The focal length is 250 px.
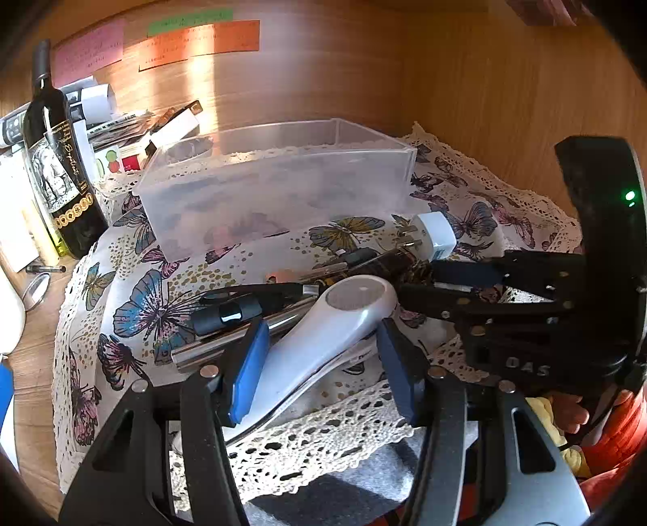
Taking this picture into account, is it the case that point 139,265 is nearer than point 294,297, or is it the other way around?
point 294,297

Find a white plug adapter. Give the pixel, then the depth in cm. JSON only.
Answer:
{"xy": [435, 234], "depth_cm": 18.4}

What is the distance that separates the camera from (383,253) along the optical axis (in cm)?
19.4

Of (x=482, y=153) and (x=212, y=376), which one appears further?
(x=482, y=153)

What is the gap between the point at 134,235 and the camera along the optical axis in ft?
0.68

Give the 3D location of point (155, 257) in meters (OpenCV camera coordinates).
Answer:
(-0.152, -0.004, 0.188)

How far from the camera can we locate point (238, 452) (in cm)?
8.8

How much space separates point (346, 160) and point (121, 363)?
0.757 ft

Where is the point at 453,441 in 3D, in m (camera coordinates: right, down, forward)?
(0.031, 0.043, 0.042)

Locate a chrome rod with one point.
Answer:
(226, 344)

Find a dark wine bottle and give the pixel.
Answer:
[60,162]

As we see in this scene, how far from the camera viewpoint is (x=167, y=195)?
147 mm

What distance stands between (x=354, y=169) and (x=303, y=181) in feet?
0.16

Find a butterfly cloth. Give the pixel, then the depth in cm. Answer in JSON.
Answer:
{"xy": [134, 307], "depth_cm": 14.6}

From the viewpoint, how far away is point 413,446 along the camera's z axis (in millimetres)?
92

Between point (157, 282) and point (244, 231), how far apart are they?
86 mm

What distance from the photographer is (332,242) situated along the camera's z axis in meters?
0.21

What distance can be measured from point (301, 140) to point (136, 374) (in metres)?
0.33

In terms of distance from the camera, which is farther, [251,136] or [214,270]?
[251,136]

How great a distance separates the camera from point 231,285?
173 millimetres

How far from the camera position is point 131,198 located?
247 millimetres

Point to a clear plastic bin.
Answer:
(278,182)
